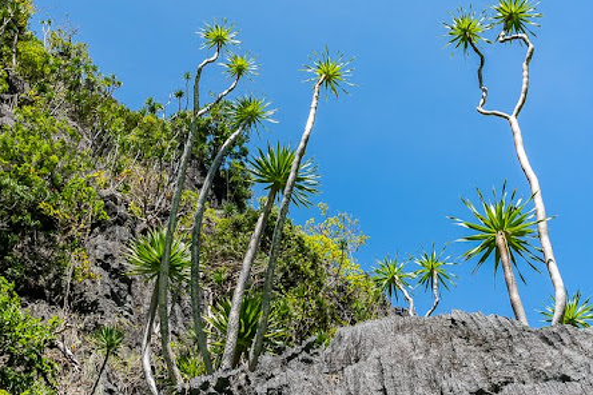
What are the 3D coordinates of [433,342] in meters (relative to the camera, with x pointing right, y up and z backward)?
(1.71, -1.81, -8.26)

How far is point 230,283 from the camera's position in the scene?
2049cm

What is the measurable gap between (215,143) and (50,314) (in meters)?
15.2

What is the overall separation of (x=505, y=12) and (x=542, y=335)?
7.95 meters

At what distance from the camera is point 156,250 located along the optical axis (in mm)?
11470

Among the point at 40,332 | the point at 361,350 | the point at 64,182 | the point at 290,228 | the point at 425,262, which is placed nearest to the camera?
the point at 361,350

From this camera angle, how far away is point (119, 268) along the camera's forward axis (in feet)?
60.0

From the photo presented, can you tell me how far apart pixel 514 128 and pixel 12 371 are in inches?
383

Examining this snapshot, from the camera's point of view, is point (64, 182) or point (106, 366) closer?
point (106, 366)

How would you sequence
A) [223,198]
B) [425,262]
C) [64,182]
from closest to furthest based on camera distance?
[425,262], [64,182], [223,198]

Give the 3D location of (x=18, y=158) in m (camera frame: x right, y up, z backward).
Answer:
(-7.67, 1.08, -17.38)

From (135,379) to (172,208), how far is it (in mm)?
5999

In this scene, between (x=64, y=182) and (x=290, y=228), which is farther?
(x=290, y=228)

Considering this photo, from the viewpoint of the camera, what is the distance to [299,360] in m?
9.18

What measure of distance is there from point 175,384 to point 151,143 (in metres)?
17.9

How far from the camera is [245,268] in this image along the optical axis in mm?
10849

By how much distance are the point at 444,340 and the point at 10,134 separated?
14.3 meters

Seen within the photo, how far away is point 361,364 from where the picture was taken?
8242 millimetres

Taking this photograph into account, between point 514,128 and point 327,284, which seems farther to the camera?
point 327,284

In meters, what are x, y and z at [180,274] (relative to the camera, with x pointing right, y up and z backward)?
(-2.16, -1.43, -11.99)

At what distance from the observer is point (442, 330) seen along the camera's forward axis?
8.37 meters

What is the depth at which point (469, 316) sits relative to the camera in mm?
8464

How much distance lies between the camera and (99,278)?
1739cm
